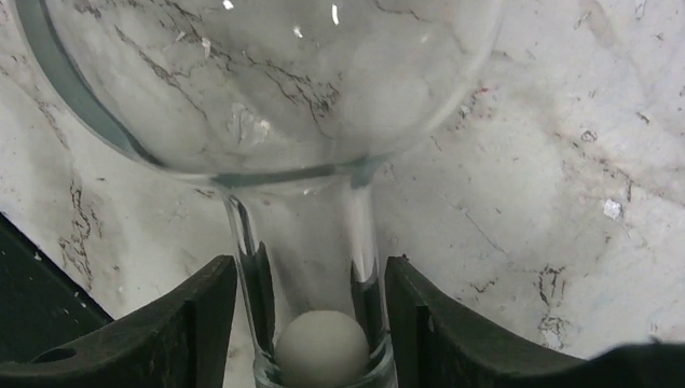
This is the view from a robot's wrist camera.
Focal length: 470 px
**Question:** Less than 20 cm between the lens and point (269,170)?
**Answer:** yes

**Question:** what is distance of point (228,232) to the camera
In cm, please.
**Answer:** 15.8 cm

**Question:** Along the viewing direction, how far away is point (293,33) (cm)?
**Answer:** 13.9 cm

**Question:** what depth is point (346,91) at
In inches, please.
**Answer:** 5.5 in

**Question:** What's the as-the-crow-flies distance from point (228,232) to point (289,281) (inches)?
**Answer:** 1.2 in

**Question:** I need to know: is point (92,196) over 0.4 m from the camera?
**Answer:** no

